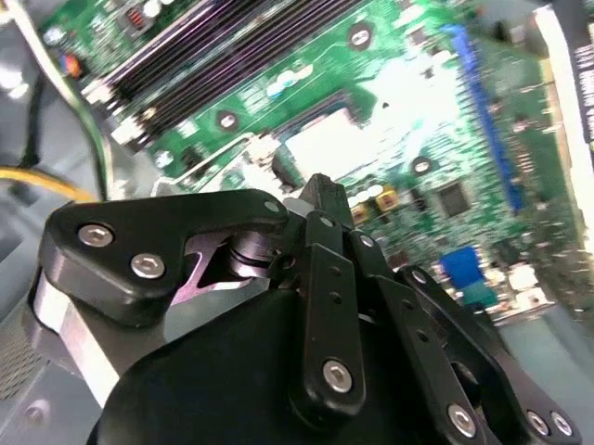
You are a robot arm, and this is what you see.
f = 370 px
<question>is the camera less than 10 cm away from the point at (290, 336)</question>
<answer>yes</answer>
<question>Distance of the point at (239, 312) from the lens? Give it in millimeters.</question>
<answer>76 mm</answer>
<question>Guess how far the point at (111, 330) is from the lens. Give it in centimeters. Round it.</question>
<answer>7 cm</answer>
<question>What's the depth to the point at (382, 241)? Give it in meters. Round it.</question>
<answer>0.22 m</answer>
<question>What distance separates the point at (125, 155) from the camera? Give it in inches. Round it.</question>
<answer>8 in</answer>
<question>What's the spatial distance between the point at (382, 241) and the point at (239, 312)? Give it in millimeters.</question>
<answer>160 mm</answer>
